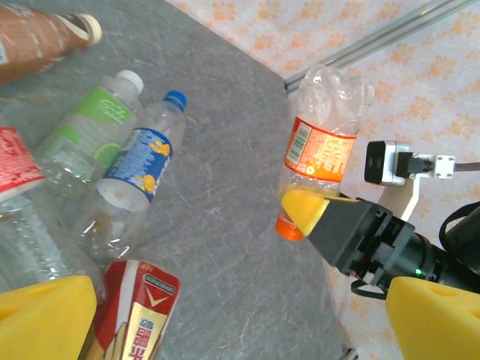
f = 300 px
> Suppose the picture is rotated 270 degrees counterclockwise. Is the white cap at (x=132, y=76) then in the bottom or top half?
top
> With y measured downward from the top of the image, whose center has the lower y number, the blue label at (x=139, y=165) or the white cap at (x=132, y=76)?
the white cap
